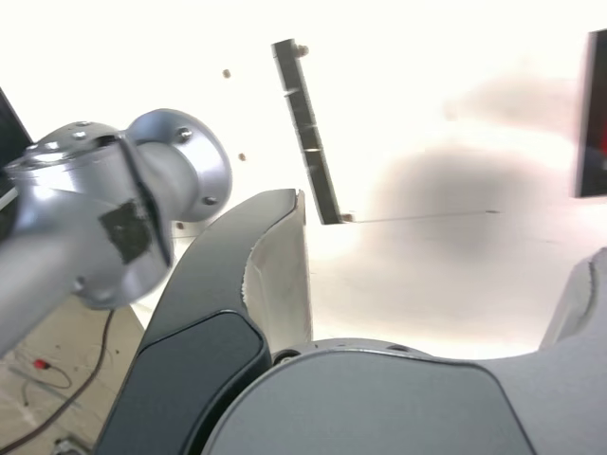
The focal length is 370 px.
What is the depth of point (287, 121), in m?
0.289
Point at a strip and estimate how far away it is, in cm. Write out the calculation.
Position in the image: (309, 133)
Endpoints: (283, 41), (331, 224)
Span in the image = sqrt((331 - 283)^2 + (224 - 41)^2) = 189 px
True span: about 14.9 cm
Depth = focal length * true span / span in the image = 370 * 14.9 / 189 = 29.2 cm
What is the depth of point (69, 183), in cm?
21.3
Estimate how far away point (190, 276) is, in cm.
8.3
